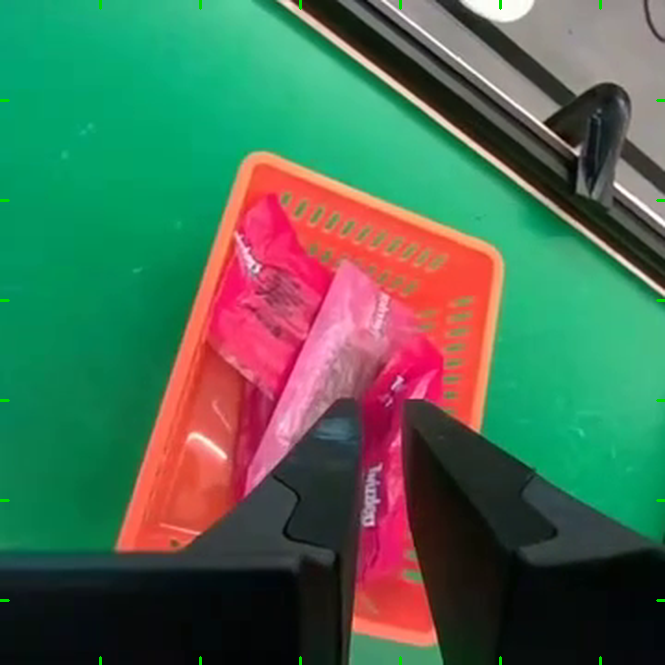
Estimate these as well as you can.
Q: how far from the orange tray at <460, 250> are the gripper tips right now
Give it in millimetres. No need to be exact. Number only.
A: 157
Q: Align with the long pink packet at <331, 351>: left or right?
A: left
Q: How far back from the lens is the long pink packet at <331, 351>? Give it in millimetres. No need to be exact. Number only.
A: 252
